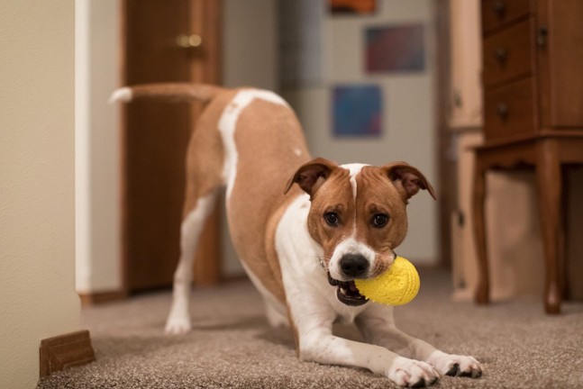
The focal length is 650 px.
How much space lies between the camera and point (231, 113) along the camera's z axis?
2.59m

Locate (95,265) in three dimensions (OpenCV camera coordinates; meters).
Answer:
(-1.09, 0.39, 3.61)

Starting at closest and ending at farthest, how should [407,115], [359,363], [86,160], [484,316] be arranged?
[359,363], [484,316], [86,160], [407,115]

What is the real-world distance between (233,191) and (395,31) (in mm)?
4020

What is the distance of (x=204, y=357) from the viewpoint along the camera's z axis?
78.3 inches

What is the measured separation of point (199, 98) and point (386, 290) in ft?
4.82

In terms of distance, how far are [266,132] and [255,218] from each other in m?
0.36

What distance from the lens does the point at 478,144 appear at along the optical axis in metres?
3.31

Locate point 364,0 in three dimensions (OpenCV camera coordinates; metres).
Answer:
(0.68, -1.80, 6.01)

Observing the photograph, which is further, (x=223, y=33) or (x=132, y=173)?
(x=223, y=33)

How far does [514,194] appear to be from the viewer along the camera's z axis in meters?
3.36

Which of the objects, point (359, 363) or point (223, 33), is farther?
point (223, 33)

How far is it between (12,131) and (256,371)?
94 cm

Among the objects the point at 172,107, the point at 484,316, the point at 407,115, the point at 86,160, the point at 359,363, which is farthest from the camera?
the point at 407,115

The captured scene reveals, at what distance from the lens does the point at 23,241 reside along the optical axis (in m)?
1.80

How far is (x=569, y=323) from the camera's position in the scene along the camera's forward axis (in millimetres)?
2362

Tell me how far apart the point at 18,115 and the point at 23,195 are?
22cm

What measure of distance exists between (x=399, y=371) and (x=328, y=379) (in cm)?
18

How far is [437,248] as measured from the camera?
231 inches

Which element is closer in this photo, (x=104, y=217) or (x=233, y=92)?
(x=233, y=92)

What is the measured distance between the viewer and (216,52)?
185 inches

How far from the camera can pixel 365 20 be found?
603 cm

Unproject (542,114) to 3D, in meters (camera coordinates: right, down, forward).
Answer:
(1.03, -0.33, 2.66)
